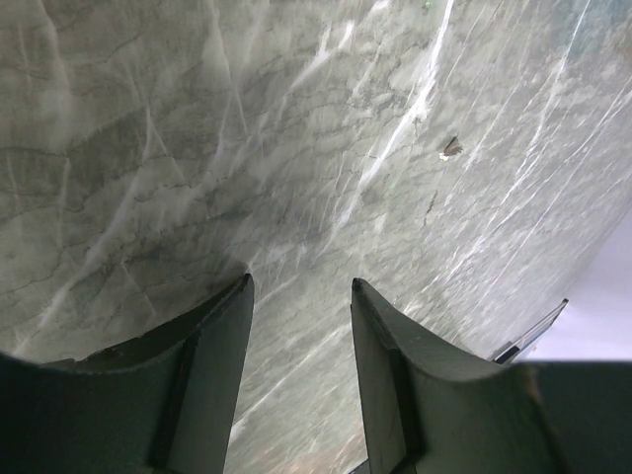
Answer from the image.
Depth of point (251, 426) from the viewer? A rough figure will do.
23 centimeters.
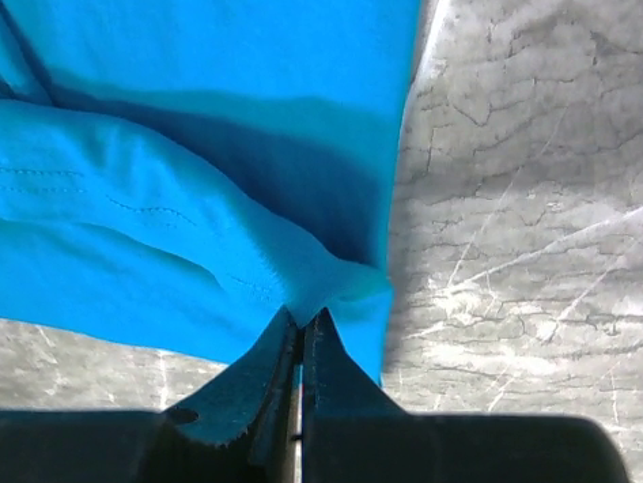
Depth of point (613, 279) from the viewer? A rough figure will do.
17 centimeters.
